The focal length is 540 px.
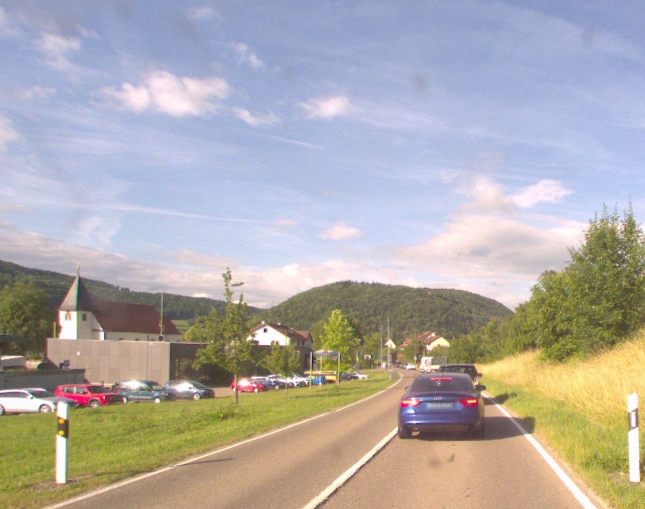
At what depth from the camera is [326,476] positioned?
752 cm

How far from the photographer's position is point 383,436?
11335 millimetres

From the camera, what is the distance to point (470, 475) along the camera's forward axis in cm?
685

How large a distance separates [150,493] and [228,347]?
80.0 ft

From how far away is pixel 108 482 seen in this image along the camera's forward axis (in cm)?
816

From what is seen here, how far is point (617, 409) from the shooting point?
10.3m

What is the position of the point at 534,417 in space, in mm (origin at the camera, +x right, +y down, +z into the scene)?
(5391, 4073, 12965)

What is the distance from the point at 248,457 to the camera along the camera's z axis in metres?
9.54

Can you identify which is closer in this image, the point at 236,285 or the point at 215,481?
the point at 215,481

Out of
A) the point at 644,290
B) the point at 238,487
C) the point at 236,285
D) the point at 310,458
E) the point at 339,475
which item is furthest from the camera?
the point at 236,285

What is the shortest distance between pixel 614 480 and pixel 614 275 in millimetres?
22273

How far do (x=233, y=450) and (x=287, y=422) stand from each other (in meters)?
5.15

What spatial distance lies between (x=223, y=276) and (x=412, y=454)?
75.7ft

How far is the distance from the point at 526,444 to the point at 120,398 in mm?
35592

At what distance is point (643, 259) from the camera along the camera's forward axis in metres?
24.4

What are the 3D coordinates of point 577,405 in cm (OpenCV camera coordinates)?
(719, 409, 1399)

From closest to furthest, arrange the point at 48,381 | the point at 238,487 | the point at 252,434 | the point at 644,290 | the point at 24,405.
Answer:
the point at 238,487, the point at 252,434, the point at 644,290, the point at 24,405, the point at 48,381

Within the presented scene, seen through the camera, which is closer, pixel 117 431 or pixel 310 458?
pixel 310 458

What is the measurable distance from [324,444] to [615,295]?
19.7 m

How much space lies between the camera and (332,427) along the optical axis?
13.5m

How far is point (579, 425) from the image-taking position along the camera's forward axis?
9.96 m

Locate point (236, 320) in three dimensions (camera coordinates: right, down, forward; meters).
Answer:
(-4.14, 3.48, 30.68)

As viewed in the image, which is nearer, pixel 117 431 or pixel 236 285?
pixel 117 431
